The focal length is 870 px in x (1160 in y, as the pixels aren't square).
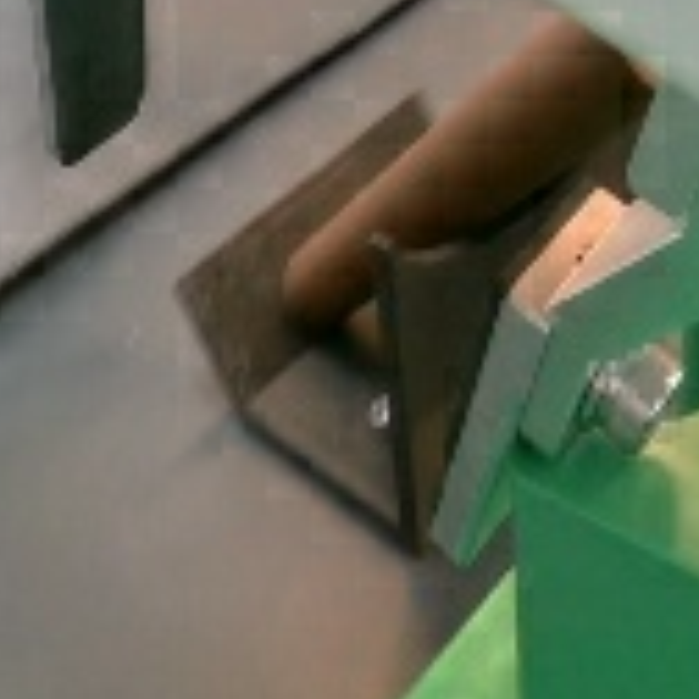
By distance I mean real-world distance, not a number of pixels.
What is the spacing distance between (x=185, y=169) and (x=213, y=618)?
0.767 ft

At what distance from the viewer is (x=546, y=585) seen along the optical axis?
0.391 feet

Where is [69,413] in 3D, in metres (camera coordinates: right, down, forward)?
(-0.106, 0.018, 0.319)

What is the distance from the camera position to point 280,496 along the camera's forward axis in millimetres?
272

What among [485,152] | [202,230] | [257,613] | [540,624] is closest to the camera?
[540,624]

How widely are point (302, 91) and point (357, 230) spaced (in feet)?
0.72

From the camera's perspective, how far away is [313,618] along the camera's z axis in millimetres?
238

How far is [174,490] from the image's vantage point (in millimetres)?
282

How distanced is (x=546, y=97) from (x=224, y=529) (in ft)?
0.44

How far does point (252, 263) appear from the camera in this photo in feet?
1.00

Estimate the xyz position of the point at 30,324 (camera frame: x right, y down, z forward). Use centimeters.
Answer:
(-13.9, -0.9, 36.7)

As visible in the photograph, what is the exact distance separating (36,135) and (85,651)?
0.22 metres

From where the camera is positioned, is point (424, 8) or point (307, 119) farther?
point (424, 8)

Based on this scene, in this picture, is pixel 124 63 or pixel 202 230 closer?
pixel 124 63

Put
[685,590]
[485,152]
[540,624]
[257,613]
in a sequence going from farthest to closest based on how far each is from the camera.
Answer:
1. [257,613]
2. [485,152]
3. [540,624]
4. [685,590]

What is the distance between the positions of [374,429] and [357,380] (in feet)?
0.07

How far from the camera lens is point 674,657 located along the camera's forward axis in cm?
10.7

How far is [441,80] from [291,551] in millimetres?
247

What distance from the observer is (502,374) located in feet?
0.36

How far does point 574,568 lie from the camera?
114mm

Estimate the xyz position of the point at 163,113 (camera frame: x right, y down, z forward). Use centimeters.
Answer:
(-9.2, -8.7, 43.0)

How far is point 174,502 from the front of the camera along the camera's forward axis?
0.28 metres

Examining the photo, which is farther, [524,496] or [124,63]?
[124,63]
